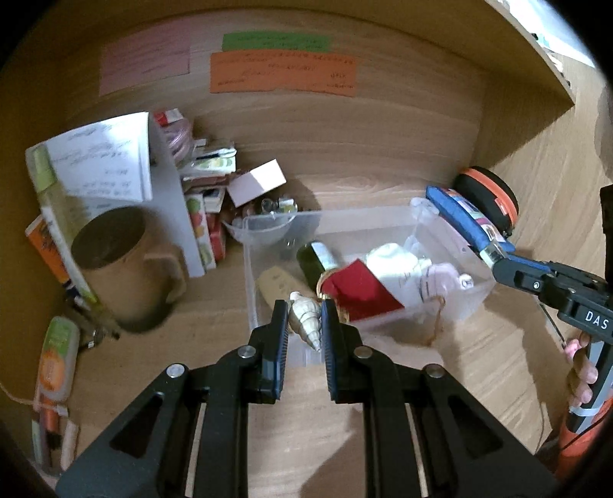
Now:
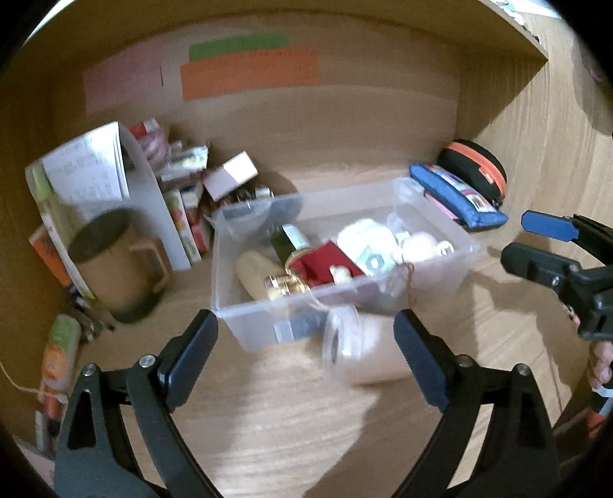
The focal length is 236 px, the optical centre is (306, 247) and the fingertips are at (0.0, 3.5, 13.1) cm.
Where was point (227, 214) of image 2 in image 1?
[250, 223]
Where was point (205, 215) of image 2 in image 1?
[224, 222]
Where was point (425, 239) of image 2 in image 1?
[448, 270]
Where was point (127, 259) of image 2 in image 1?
[142, 266]
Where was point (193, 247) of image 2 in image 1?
[209, 254]
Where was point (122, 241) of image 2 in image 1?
[138, 248]
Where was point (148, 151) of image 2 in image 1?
[171, 146]
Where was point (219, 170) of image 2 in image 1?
[246, 175]
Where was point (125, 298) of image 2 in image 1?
[135, 306]
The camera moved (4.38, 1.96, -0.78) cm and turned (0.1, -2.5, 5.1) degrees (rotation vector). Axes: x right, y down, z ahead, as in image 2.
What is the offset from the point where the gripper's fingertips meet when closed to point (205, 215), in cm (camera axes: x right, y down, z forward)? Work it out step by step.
Same point in image 1: (224, 222)
Lens distortion: too large to triangulate
Estimated depth ≈ 29.7 cm
Right of the camera ≈ -13.7 cm
Down from the camera ≈ -4.3 cm
Offset = (right, down, depth) - fingertips = (-13.7, -4.3, 29.7) - (0.0, 3.5, 13.1) = (-13.7, -7.8, 16.6) cm
Is that point where the fingertips would close? no
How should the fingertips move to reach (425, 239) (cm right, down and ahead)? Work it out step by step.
Same point in image 1: (448, 270)
Lens distortion: too large to triangulate
Estimated depth ≈ 22.7 cm
Right of the camera ≈ 12.6 cm
Down from the camera ≈ -0.9 cm
Offset = (right, down, depth) - fingertips = (12.6, -0.9, 22.7) - (0.0, 3.5, 13.1) = (12.6, -4.4, 9.6) cm
Is that point where the fingertips would close? no
